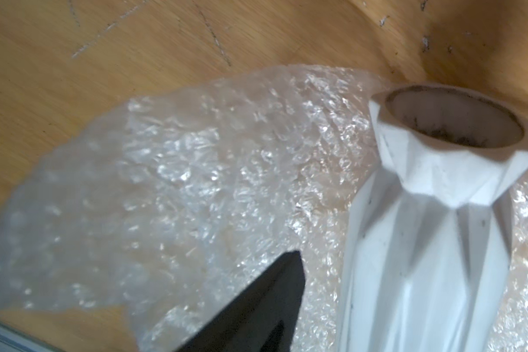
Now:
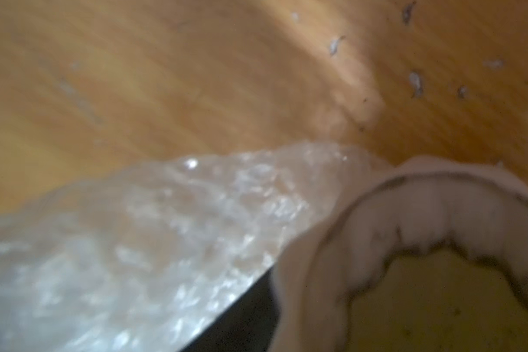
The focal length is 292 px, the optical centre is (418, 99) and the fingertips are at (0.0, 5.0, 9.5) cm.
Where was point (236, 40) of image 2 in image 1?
[329, 16]
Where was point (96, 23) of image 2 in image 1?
[250, 3]
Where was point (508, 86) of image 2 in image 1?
[474, 46]
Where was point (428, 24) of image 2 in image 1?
[433, 11]
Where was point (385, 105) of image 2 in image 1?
[407, 56]
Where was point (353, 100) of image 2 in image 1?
[390, 53]
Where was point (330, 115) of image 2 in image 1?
[375, 61]
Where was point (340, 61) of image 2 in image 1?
[385, 29]
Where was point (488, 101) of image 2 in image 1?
[464, 55]
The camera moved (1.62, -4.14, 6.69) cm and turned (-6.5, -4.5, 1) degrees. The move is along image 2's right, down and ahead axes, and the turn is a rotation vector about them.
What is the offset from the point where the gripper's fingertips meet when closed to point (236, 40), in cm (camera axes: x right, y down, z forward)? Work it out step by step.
In image 1: (329, 16)
Lens distortion: small
Corrected for the turn = (329, 16) rotated by (6.5, 4.5, -1) degrees = (349, -18)
Shift in x = 349 − 236 = 113 px
Pixels from centre = 349 − 418 = -69 px
Depth = (focal length × move right − pixels from centre × move ahead) ÷ shift = (292 × 1.62 − (-69) × 6.69) ÷ 113 = (473.04 − (-461.61)) ÷ 113 = 934.65 ÷ 113 = 8.3 cm
Right of the camera = (x − centre x) × depth ÷ focal length = (236 − 418) × 8.3 ÷ 292 = -5.2 cm
Down from the camera = (y − centre y) × depth ÷ focal length = (40 − 99) × 8.3 ÷ 292 = -1.7 cm
From the fingertips = (right, down, depth) − fingertips = (-5.2, -1.7, 8.3) − (0.0, 5.0, 9.5) = (-5.2, -6.7, -1.2) cm
If I closed now, would that point be between the fingertips? no
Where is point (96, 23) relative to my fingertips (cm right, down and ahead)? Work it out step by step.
In image 1: (250, 3)
Lens distortion: small
Corrected for the turn = (250, 3) rotated by (6.5, 4.5, -1) degrees = (271, -28)
Shift in x = 271 − 96 = 175 px
Pixels from centre = 271 − 418 = -147 px
Depth = (focal length × move right − pixels from centre × move ahead) ÷ shift = (292 × 1.62 − (-147) × 6.69) ÷ 175 = (473.04 − (-983.43)) ÷ 175 = 1456.47 ÷ 175 = 8.3 cm
Right of the camera ≈ -9.2 cm
Down from the camera ≈ -2.0 cm
From the fingertips = (right, down, depth) − fingertips = (-9.2, -2.0, 8.3) − (0.0, 5.0, 9.5) = (-9.2, -7.0, -1.2) cm
If I closed now, would that point be between the fingertips? no
